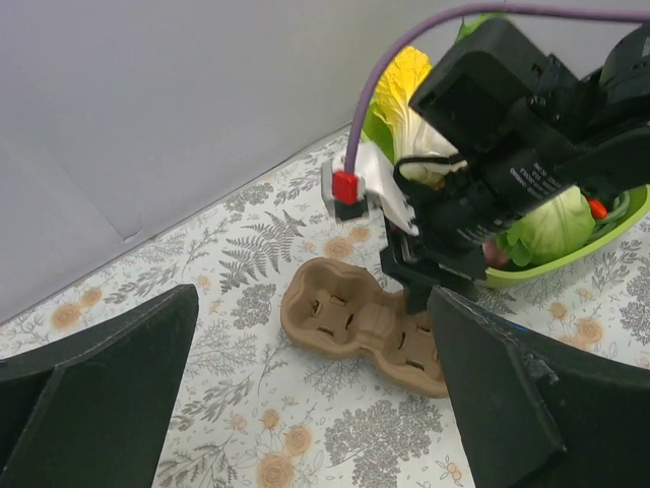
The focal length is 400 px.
Depth ordering question: the spot at [587, 96] in front of the spot at [319, 448] relative to the camera? Yes or no?
Answer: Yes
distance from camera to the spot at [403, 111]? Reply in plain English.
Answer: The spot at [403, 111] sits about 0.569 m away.
In the actual world, the spot at [333, 370] is how far from the spot at [587, 96]? Reply in plain English.
Answer: That's roughly 0.368 m.
